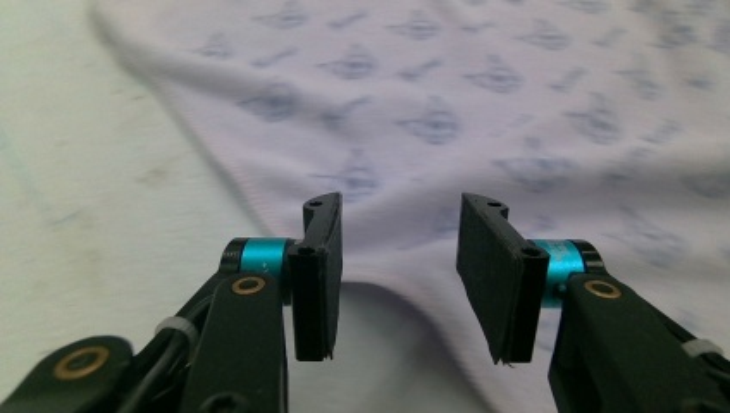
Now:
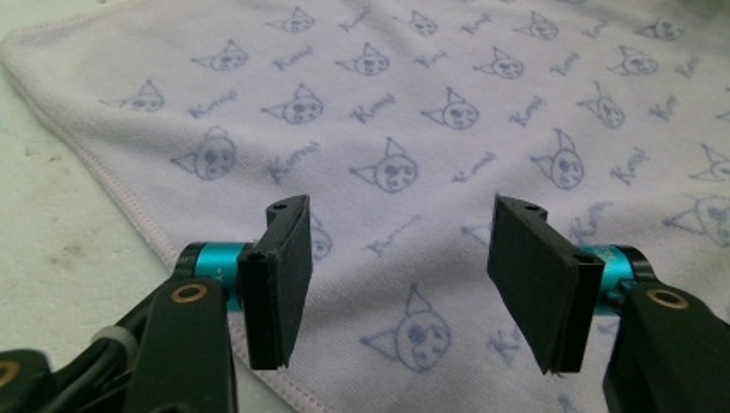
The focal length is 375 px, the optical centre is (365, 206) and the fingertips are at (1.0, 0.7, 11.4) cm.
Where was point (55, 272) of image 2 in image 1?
[143, 190]
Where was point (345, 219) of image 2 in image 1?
[391, 163]
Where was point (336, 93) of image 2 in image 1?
[386, 54]
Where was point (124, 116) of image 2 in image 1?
[197, 63]
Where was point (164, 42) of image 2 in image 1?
[231, 0]
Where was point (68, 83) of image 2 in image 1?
[147, 32]
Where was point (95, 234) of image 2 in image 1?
[175, 162]
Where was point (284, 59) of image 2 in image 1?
[340, 21]
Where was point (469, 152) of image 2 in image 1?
[506, 113]
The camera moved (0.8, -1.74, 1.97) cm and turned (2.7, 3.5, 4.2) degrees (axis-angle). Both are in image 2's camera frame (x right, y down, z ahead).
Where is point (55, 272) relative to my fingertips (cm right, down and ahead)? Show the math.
Match in image 1: (143, 190)
Lens distortion: small
With the camera's turn undone = (143, 190) rotated by (-2.7, -3.5, -4.2) degrees = (111, 225)
Parallax in x = 111 − 55 = 56 px
Pixels from centre = 111 − 365 = -254 px
Depth = (focal length × move right − pixels from centre × move ahead) / parallax = (375 × 0.8 − (-254) × 1.97) / 56 = (300 − (-500.38)) / 56 = 800.38 / 56 = 14.3 cm
Right of the camera = (x − centre x) × depth / focal length = (55 − 365) × 14.3 / 375 = -11.8 cm
Down from the camera = (y − centre y) × depth / focal length = (272 − 206) × 14.3 / 375 = 2.5 cm
From the fingertips = (right, down, depth) − fingertips = (-11.8, 2.5, 14.3) − (1.0, 0.7, 11.4) = (-12.8, 1.8, 2.9) cm
Between the fingers? no
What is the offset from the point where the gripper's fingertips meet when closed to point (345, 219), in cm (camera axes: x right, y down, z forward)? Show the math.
Match in image 1: (391, 163)
Lens distortion: small
With the camera's turn undone = (391, 163) rotated by (-2.7, -3.5, -4.2) degrees = (365, 180)
Parallax in y = 180 − 219 = -39 px
Pixels from centre = 180 − 206 = -26 px
Depth = (focal length × move down − pixels from centre × move ahead) / parallax = (375 × (-1.74) − (-26) × 1.97) / (-39) = (-652.5 − (-51.22)) / (-39) = -601.28 / (-39) = 15.4 cm
Right of the camera = (x − centre x) × depth / focal length = (345 − 365) × 15.4 / 375 = -0.8 cm
Down from the camera = (y − centre y) × depth / focal length = (219 − 206) × 15.4 / 375 = 0.5 cm
From the fingertips = (right, down, depth) − fingertips = (-0.8, 0.5, 15.4) − (1.0, 0.7, 11.4) = (-1.8, -0.2, 4.0) cm
Between the fingers? no
